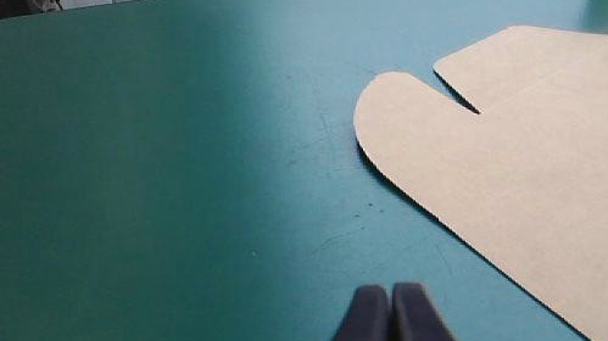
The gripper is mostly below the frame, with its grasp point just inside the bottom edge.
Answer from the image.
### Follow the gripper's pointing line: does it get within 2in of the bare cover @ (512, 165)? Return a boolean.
false

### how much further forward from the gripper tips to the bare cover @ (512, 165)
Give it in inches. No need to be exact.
12in

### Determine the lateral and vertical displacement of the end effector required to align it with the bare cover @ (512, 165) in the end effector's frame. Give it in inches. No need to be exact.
right: 4in, down: 3in

